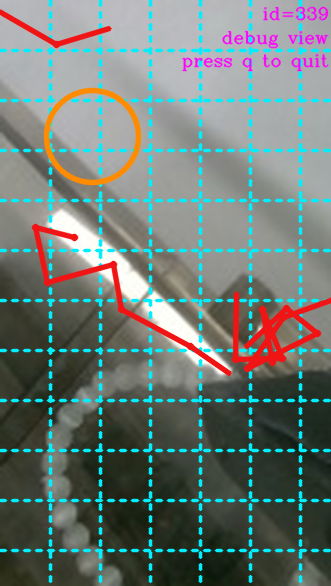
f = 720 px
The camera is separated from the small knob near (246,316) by 14.2 centimeters.
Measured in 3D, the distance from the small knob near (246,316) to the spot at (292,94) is 11.1 centimeters.
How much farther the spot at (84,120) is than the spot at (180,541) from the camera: 4.5 centimeters.
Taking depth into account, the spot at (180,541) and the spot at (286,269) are 8.5 centimeters apart.
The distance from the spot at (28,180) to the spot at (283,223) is 10.1 centimeters.
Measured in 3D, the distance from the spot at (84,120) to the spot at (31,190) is 3.3 centimeters.
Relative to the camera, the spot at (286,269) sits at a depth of 22.6 centimeters.
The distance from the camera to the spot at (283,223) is 22.7 centimeters.
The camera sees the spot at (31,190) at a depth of 26.8 centimeters.
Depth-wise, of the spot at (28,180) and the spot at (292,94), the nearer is the spot at (292,94).
